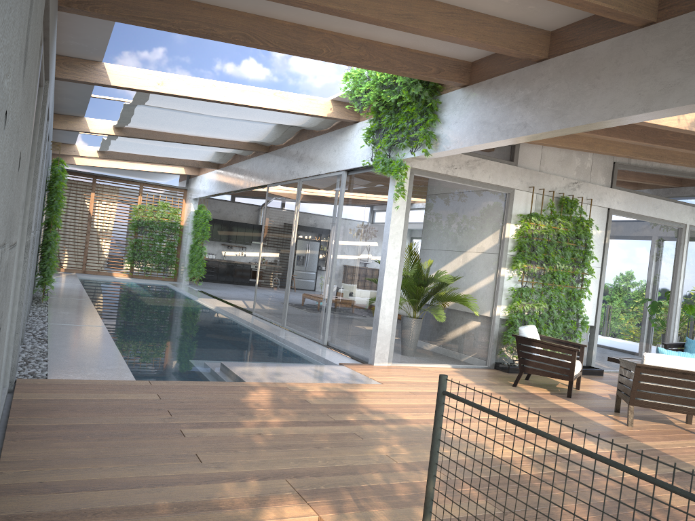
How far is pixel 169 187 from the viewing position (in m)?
19.7

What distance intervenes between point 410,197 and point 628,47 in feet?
11.8

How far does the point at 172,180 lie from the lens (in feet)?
64.7

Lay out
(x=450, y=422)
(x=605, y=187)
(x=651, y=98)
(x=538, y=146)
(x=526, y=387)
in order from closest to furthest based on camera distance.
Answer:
(x=651, y=98)
(x=450, y=422)
(x=526, y=387)
(x=538, y=146)
(x=605, y=187)

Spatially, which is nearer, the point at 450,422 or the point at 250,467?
the point at 250,467

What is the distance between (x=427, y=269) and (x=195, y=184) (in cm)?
1251

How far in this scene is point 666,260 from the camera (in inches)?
410

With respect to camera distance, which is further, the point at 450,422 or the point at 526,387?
the point at 526,387

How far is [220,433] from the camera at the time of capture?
4253 mm

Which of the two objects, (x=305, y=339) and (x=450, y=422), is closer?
(x=450, y=422)

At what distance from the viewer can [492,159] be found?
28.2ft

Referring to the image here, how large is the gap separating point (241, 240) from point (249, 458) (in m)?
18.8

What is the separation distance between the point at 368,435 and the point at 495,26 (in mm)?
3691

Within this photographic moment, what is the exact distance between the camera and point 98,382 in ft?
17.4

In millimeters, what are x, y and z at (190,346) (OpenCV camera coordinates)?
(-2130, 1173, 8161)

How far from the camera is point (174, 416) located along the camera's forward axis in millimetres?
4550

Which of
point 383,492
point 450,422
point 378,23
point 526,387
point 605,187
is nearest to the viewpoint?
point 383,492

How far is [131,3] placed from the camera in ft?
16.7

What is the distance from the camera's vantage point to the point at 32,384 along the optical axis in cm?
498

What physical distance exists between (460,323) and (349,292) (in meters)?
1.68

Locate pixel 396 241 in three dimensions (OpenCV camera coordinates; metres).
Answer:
(0.64, -0.25, 7.92)

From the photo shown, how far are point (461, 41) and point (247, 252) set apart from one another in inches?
715

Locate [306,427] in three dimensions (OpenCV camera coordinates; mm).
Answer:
(-318, 1294, 4657)
